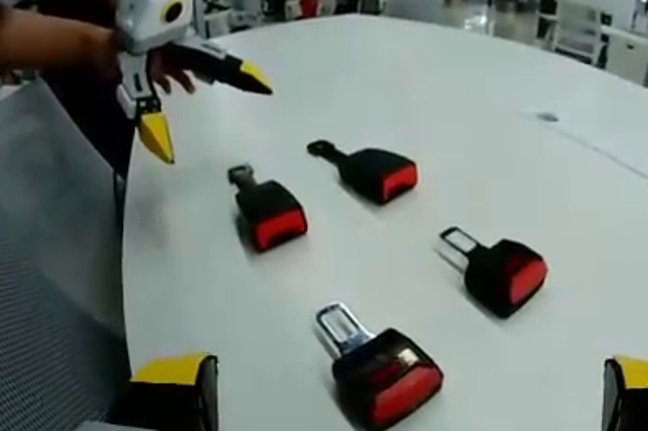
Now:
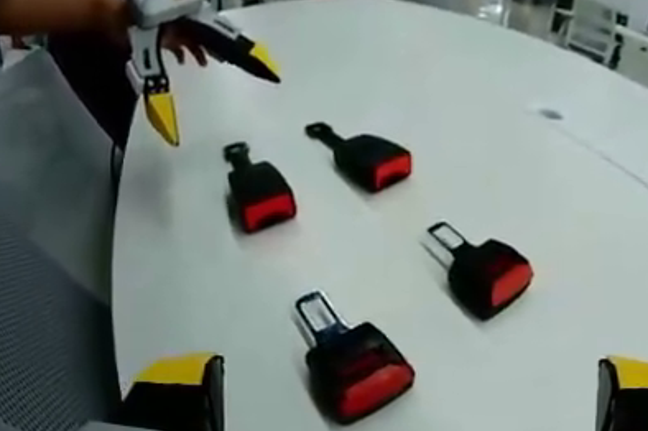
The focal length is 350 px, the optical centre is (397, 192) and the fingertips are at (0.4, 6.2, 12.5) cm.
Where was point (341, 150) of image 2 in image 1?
[345, 165]
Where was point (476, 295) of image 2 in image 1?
[493, 294]
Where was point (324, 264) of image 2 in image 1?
[340, 276]
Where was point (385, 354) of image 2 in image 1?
[412, 358]
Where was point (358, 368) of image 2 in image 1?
[385, 375]
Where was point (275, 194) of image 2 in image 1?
[285, 212]
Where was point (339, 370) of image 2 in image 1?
[366, 379]
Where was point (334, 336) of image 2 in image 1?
[358, 345]
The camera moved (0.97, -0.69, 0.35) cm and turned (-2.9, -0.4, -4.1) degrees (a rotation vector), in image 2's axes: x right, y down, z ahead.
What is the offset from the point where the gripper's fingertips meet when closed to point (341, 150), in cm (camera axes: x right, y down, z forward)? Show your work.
In image 1: (345, 165)
Lens distortion: small
Without the rotation = (345, 165) rotated by (2.9, 0.4, 4.1) degrees = (350, 144)
Shift in x = 350 - 341 = 9 px, too small to triangulate
Depth ~ 34.8 cm
Right of the camera ~ -5.7 cm
Down from the camera ~ -4.3 cm
Offset = (right, down, depth) - fingertips = (-5.7, -4.3, 34.8) - (0.4, 6.2, 12.5) = (-6.1, -10.5, 22.3) cm
Would closing now pinch that exact spot? no
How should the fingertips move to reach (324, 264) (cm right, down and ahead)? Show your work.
In image 1: (340, 276)
Lens distortion: small
Without the rotation = (340, 276) rotated by (2.9, 0.4, 4.1) degrees = (338, 253)
Shift in x = 338 - 324 = 14 px
Pixels from centre = 338 - 397 = -59 px
Depth = (focal length * move right - pixels from centre * move ahead) / shift = (350 * 0.97 - (-59) * 0.35) / 14 = (339.5 - (-20.65)) / 14 = 360.15 / 14 = 25.7 cm
Right of the camera ~ -5.5 cm
Down from the camera ~ 5.4 cm
Offset = (right, down, depth) - fingertips = (-5.5, 5.4, 25.7) - (0.4, 6.2, 12.5) = (-5.9, -0.8, 13.2) cm
Would closing now pinch that exact spot? no
